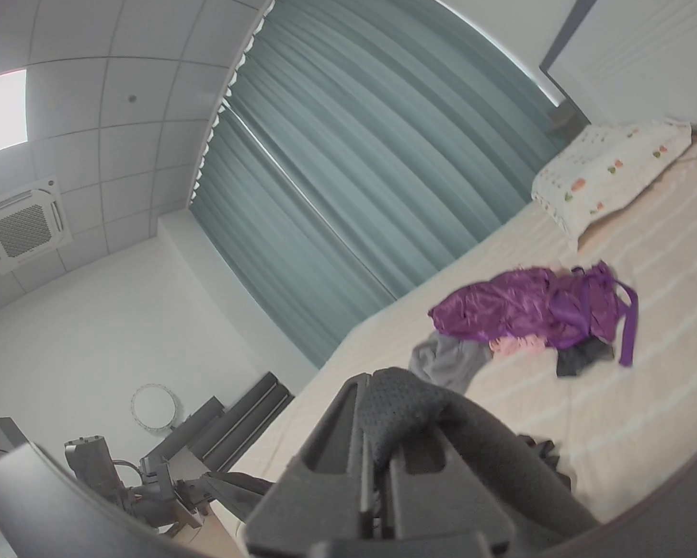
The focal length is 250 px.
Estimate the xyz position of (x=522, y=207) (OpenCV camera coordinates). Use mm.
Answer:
(1044, -408, 1239)

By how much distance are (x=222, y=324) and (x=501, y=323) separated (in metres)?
3.045

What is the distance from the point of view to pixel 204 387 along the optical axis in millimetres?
2470

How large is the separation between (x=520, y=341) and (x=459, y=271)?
2.417 feet

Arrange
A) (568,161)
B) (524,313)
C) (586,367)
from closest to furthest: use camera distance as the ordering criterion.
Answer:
(586,367), (524,313), (568,161)

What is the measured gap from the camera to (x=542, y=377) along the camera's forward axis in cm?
32.2

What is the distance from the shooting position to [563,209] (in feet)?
1.678

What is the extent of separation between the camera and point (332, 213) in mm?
1919

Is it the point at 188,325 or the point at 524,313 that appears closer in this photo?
the point at 524,313

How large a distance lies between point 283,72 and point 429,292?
198.5 cm

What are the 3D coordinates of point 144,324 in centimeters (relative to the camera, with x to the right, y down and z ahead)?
(-234.0, 57.0, 241.1)

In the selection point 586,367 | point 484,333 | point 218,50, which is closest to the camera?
point 586,367

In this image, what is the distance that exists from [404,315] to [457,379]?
31.15 inches

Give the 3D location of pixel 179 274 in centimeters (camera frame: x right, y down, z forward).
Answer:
(-215.1, -1.2, 284.3)

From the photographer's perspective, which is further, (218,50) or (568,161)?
(218,50)

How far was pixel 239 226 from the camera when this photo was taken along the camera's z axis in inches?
102.47

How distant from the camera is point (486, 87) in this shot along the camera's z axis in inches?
40.46

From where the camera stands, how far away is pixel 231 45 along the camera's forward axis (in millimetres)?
1494

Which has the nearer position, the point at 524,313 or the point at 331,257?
the point at 524,313

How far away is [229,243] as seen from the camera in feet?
9.306

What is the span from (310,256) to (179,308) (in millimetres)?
1834

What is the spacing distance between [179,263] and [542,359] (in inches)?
138.26

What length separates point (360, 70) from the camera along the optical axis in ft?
4.290
